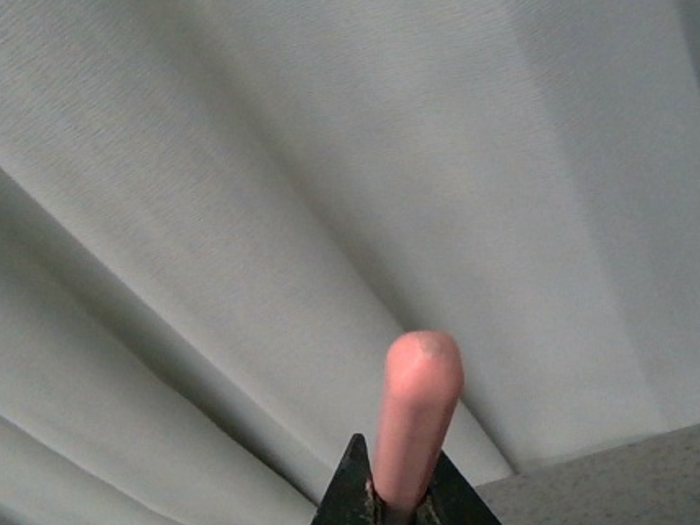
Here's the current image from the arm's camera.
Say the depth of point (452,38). Approximately 231 millimeters
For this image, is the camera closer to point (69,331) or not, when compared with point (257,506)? Yep
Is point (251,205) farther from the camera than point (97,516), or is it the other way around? Point (97,516)
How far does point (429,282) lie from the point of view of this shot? Approximately 345 millimeters
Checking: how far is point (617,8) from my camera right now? Approximately 226 millimeters
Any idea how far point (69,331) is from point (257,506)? Approximately 188 millimeters
